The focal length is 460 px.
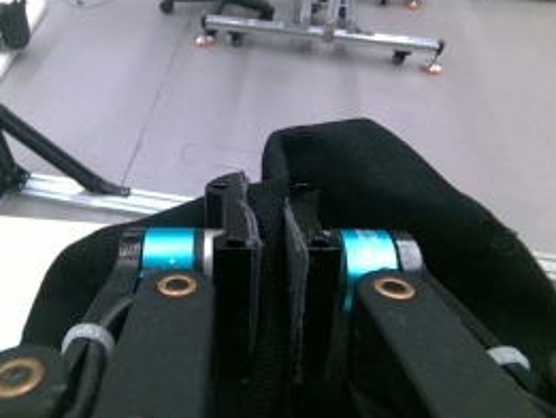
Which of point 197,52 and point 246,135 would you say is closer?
point 246,135

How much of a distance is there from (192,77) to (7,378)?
173.9 cm

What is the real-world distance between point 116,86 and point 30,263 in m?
1.303

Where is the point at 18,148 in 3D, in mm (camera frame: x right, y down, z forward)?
(-828, -193, 1369)

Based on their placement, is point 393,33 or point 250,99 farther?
point 393,33

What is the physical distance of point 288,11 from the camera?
2.040 meters

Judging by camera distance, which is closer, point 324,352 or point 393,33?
point 324,352

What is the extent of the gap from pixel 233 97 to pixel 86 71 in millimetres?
570

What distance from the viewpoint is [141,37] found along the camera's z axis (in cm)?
182.9

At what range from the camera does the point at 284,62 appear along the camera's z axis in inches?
71.39

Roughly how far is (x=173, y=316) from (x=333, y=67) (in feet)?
6.123

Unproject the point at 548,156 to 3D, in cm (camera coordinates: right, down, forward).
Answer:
(86.9, -17.2, 162.7)

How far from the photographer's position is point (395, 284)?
75 millimetres

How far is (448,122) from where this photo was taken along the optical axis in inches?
66.23

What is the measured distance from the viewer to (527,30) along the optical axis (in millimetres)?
2165

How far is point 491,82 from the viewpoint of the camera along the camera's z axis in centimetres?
187.0

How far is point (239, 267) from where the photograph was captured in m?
0.082

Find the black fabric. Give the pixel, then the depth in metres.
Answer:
(378, 178), 0.135 metres
